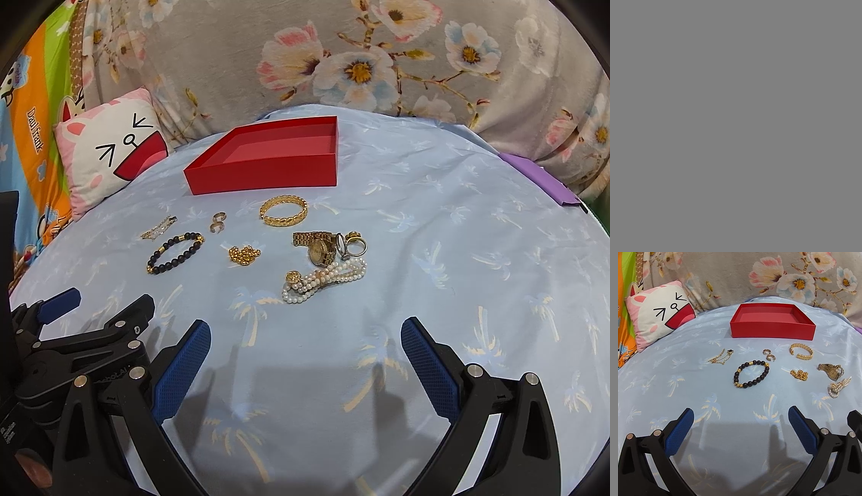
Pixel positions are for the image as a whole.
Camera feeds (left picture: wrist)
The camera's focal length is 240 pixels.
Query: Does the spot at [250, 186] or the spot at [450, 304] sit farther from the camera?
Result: The spot at [250, 186]
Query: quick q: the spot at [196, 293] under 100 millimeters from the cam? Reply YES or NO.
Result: NO
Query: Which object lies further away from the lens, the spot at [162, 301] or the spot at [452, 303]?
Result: The spot at [162, 301]
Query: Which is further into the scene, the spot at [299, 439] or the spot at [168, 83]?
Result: The spot at [168, 83]
